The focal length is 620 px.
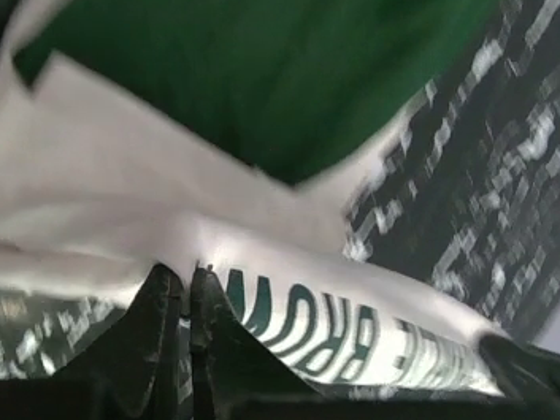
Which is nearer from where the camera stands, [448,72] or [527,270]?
[448,72]

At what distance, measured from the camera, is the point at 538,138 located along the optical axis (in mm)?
526

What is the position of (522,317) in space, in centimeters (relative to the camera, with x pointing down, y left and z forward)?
(11.1, -24.6, 67.0)

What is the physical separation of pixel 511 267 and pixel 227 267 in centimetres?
49.8

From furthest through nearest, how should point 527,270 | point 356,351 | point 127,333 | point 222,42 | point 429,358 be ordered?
point 527,270
point 222,42
point 429,358
point 356,351
point 127,333

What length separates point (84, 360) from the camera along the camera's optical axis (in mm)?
89

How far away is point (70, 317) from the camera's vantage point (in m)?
0.308

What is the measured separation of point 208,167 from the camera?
307 mm

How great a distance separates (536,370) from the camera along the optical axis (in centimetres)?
30.5

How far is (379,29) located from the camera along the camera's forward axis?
0.337 metres

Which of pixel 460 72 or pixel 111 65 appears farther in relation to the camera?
pixel 460 72

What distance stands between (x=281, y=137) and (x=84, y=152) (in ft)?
0.387

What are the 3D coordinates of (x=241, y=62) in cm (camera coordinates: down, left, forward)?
(-7.1, 1.9, 29.7)

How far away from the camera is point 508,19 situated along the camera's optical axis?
0.431 metres

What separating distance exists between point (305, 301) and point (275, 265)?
15 millimetres

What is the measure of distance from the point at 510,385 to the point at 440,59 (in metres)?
0.185

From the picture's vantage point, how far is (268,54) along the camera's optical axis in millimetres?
304

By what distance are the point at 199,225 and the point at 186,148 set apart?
0.145 metres

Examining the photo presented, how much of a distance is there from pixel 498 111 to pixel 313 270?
1.096 feet

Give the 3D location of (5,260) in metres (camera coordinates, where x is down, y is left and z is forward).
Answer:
(0.020, 0.108, 0.233)

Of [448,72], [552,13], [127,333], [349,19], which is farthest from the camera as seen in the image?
[552,13]

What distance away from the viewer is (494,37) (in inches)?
16.87
